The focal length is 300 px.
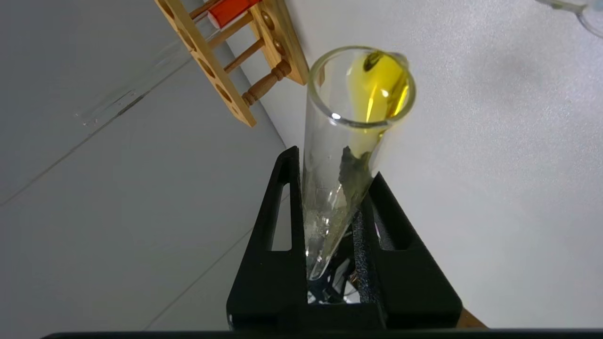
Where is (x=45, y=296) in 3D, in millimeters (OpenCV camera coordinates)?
(-428, 219, 509)

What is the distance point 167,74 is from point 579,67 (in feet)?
1.545

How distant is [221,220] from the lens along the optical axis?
2.237 ft

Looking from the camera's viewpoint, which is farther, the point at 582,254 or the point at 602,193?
the point at 582,254

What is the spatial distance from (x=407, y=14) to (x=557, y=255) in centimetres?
20.3

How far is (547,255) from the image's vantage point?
229 mm

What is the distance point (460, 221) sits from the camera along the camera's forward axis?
29.6cm

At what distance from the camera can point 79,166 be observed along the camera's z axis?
44.7 centimetres

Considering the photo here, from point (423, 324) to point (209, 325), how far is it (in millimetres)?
933

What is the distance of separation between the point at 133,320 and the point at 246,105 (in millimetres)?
624

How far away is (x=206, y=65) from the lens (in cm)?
27.4

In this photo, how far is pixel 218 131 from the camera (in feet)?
1.858

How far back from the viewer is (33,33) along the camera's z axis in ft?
1.133

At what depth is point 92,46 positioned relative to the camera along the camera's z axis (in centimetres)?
38.5

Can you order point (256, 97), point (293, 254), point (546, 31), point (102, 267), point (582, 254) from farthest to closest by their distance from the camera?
point (102, 267)
point (256, 97)
point (582, 254)
point (546, 31)
point (293, 254)

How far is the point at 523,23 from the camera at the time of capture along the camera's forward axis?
5.10 inches

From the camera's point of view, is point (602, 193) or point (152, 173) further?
point (152, 173)

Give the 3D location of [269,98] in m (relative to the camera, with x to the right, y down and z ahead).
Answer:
(-0.049, -0.117, 0.521)

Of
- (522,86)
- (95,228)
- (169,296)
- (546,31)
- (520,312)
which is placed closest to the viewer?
(546,31)

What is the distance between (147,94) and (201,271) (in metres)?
0.451

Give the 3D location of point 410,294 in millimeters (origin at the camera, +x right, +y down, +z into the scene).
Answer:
(26, 29, 69)

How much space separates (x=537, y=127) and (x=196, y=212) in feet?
1.925

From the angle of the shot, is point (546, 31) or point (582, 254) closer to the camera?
point (546, 31)
